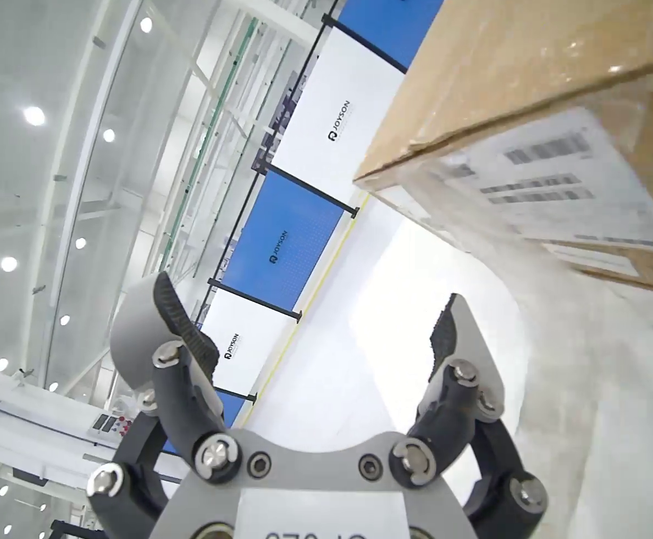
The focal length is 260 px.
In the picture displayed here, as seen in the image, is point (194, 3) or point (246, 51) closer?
point (194, 3)

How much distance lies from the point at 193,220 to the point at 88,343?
196.02 inches

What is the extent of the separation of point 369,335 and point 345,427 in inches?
22.29

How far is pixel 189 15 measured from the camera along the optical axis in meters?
4.78

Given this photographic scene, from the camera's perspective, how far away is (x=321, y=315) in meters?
2.65

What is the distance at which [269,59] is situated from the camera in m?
8.97

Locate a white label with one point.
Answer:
[546, 179]

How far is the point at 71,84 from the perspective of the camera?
9.309 ft

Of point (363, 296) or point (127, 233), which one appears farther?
point (127, 233)

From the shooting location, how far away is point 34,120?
278.5 cm

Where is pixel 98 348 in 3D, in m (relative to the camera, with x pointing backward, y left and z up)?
(-6.245, 5.975, -2.064)

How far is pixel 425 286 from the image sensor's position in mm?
1432

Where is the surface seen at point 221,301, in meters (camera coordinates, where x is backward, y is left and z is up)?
(-3.050, 1.253, -0.382)

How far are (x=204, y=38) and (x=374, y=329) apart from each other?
7.56 meters

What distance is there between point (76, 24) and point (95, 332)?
6.35m

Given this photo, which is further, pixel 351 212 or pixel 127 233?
pixel 127 233

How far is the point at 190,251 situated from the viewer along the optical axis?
973.4cm

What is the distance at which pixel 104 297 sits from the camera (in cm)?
619.3
